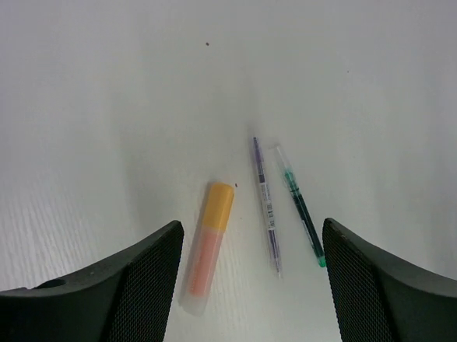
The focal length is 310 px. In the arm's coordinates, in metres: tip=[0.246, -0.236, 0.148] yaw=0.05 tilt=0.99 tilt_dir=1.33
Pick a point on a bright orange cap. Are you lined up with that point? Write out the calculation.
Bright orange cap: pixel (216, 213)
Spot straight below the gripper: (188, 215)
Offset right in the image: about 0.022 m
Offset up in the image: about 0.002 m
Image right, in the arm's axes = (cos(yaw), sin(yaw)) = (cos(0.05), sin(0.05)) = (0.999, 0.050)
Image up, in the arm's axes = (-sin(yaw), cos(yaw)) = (-0.050, 0.999)
Move = offset right * image right + offset up * image up = 0.022 * (0.999, 0.050) + 0.002 * (-0.050, 0.999) = (0.022, 0.003) m
Target = tip + move = (0.246, -0.236) + (0.022, 0.003) = (0.268, -0.233) m
Distance to move = sqrt(0.022^2 + 0.003^2) = 0.022 m
Lined up (within 0.02 m)? 0.022 >= 0.02, so no
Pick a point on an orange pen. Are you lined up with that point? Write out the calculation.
Orange pen: pixel (220, 197)
Spot straight below the gripper: (188, 215)
Offset right in the image: about 0.026 m
Offset up in the image: about 0.016 m
Image right, in the arm's axes = (cos(yaw), sin(yaw)) = (cos(0.05), sin(0.05)) = (0.999, 0.050)
Image up, in the arm's axes = (-sin(yaw), cos(yaw)) = (-0.050, 0.999)
Move = offset right * image right + offset up * image up = 0.026 * (0.999, 0.050) + 0.016 * (-0.050, 0.999) = (0.025, 0.017) m
Target = tip + move = (0.246, -0.236) + (0.025, 0.017) = (0.271, -0.219) m
Distance to move = sqrt(0.025^2 + 0.017^2) = 0.030 m
Lined up (within 0.02 m)? 0.030 >= 0.02, so no
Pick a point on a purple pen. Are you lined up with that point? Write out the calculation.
Purple pen: pixel (267, 210)
Spot straight below the gripper: (188, 215)
Offset right in the image: about 0.078 m
Offset up in the image: about 0.004 m
Image right, in the arm's axes = (cos(yaw), sin(yaw)) = (cos(0.05), sin(0.05)) = (0.999, 0.050)
Image up, in the arm's axes = (-sin(yaw), cos(yaw)) = (-0.050, 0.999)
Move = offset right * image right + offset up * image up = 0.078 * (0.999, 0.050) + 0.004 * (-0.050, 0.999) = (0.078, 0.008) m
Target = tip + move = (0.246, -0.236) + (0.078, 0.008) = (0.324, -0.228) m
Distance to move = sqrt(0.078^2 + 0.008^2) = 0.078 m
Lined up (within 0.02 m)? 0.078 >= 0.02, so no
